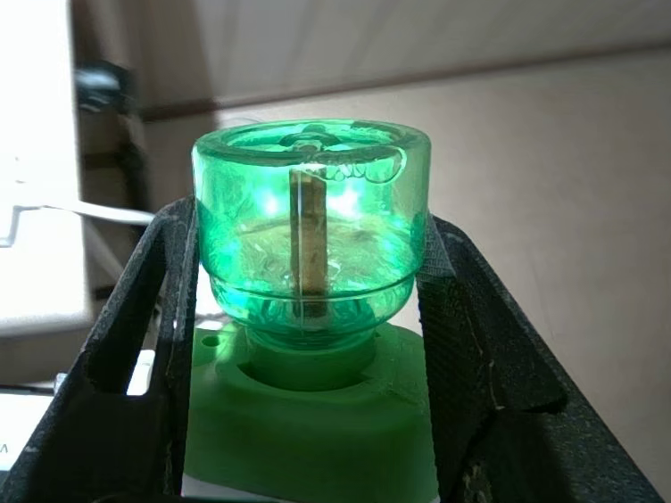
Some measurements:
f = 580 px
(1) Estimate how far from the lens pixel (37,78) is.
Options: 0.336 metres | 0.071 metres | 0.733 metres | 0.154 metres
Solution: 0.336 metres
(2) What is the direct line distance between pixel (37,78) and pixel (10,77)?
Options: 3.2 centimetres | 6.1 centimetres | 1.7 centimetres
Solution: 1.7 centimetres
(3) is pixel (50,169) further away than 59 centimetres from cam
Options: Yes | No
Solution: No
